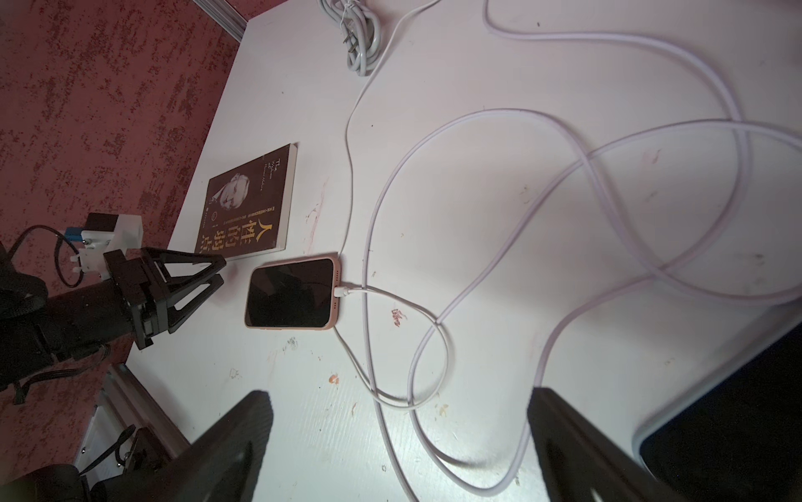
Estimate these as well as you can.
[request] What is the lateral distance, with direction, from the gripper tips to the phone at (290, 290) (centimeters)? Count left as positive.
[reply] +12.8
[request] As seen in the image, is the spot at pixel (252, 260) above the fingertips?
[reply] yes
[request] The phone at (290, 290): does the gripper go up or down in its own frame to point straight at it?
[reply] down
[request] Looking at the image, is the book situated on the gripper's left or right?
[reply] left
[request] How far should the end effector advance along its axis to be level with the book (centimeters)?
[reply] 34.1
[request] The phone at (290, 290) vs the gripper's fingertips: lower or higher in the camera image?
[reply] higher
